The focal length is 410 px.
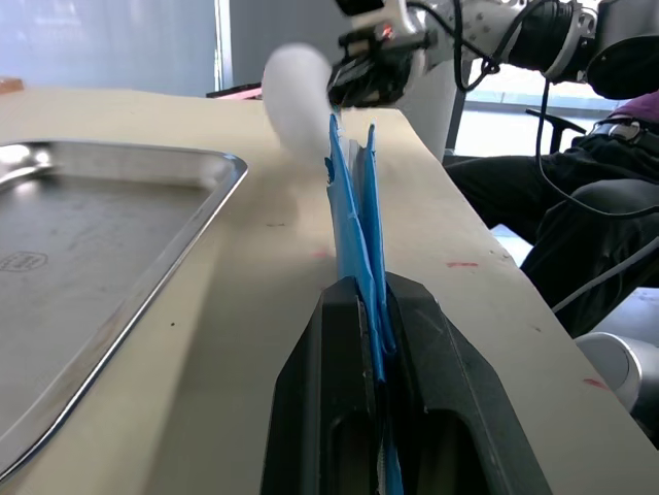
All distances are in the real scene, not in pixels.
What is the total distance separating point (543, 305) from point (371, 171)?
147 millimetres

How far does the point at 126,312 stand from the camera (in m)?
0.17

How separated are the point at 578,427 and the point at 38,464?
0.598 ft

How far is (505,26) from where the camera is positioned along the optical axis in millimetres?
347

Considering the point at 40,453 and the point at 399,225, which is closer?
the point at 40,453

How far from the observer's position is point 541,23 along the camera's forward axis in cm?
34.1

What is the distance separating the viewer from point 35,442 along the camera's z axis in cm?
11.5

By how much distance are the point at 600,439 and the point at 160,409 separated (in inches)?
6.21

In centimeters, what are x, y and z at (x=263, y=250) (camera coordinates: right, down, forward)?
(-4.0, 0.2, 24.4)

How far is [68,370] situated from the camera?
14.1cm

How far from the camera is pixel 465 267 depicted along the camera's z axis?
0.24 metres

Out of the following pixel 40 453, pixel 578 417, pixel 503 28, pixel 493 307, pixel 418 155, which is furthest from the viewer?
pixel 418 155

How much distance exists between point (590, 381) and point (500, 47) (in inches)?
11.72

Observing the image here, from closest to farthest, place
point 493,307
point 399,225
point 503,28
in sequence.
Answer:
point 493,307
point 399,225
point 503,28

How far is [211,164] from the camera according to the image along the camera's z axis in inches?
13.02

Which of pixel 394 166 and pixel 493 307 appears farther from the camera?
pixel 394 166

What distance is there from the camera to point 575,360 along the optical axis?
0.589 ft

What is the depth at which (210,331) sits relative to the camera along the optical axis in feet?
0.59

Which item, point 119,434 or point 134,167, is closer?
point 119,434

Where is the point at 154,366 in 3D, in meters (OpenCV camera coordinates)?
(-0.070, 0.048, 0.161)

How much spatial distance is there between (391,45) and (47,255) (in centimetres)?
26.6

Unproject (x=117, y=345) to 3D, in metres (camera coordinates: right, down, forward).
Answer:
(-0.083, 0.039, 0.158)

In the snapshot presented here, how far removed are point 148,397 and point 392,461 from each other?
4.51 inches
